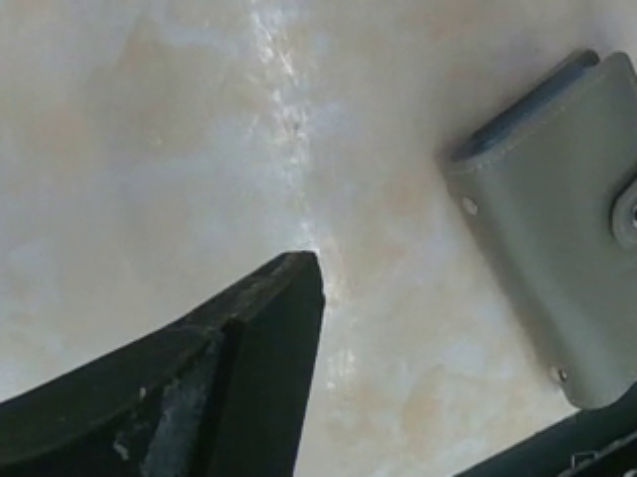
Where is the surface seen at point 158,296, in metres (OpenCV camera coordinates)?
(-0.040, 0.015, 0.245)

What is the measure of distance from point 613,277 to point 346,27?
4.99 inches

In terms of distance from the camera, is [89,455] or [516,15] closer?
[89,455]

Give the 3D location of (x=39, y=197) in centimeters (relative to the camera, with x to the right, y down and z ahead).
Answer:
(-6.5, -1.1, 22.8)

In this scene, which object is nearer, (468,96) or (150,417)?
(150,417)

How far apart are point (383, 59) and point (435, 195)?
1.83 inches

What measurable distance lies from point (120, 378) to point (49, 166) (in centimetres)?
14.0

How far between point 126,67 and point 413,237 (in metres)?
0.10

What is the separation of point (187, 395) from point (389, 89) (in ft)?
0.59

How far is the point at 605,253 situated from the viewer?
0.29 meters

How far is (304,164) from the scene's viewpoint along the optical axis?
0.26 meters

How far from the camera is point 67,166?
0.23 m

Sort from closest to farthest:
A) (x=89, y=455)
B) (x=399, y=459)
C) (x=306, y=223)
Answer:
1. (x=89, y=455)
2. (x=306, y=223)
3. (x=399, y=459)

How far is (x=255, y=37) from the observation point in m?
0.24

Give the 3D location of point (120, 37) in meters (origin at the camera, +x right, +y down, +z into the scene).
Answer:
(-0.048, -0.050, 0.229)

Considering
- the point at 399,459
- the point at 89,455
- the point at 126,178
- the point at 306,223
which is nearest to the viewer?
the point at 89,455

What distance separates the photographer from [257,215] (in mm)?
252

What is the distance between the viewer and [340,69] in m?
0.26

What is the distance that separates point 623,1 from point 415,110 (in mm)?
96

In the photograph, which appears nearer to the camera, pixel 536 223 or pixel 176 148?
pixel 176 148

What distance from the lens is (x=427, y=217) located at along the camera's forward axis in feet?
0.91

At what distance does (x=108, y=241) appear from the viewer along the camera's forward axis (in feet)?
0.78

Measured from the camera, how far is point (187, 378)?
0.10m
